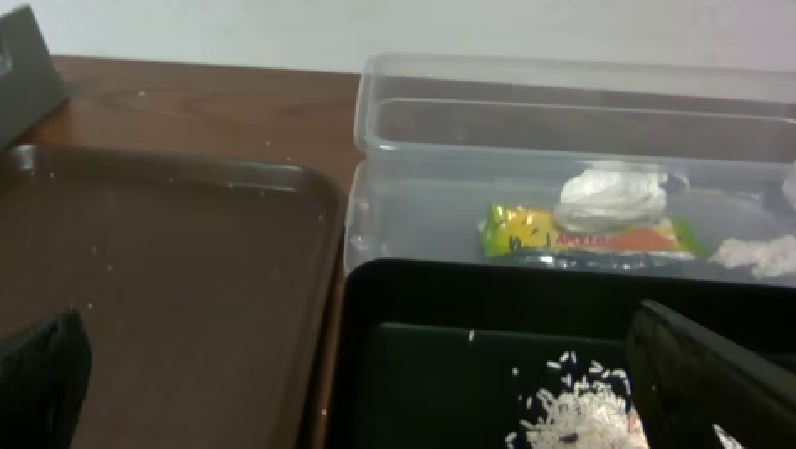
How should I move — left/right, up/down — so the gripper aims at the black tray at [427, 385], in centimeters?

4.1 cm right and 15.2 cm down

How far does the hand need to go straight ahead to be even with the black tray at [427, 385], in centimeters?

13.2 cm

